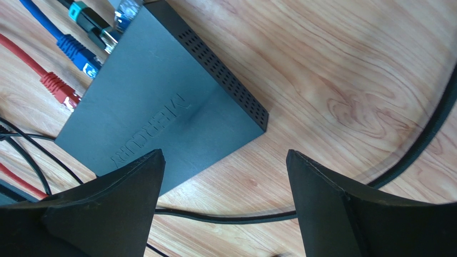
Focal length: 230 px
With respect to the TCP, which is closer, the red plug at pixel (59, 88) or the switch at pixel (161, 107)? The switch is the nearer one.
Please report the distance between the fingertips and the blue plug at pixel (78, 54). approx 5 inches
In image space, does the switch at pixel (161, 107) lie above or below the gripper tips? The switch at pixel (161, 107) appears above the gripper tips in the 2D image.
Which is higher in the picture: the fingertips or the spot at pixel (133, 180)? In the picture, the fingertips appear higher than the spot at pixel (133, 180).
